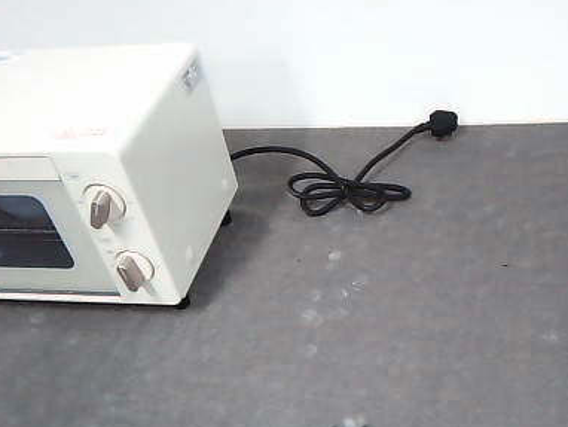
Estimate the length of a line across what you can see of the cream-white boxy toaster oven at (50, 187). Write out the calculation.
Physical span: about 25.5 cm
Edge pixels: (50, 51), (50, 299)
Apparent span = 299 - 51 = 248 px
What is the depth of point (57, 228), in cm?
61.3
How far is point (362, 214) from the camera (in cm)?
78.1
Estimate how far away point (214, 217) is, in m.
0.734
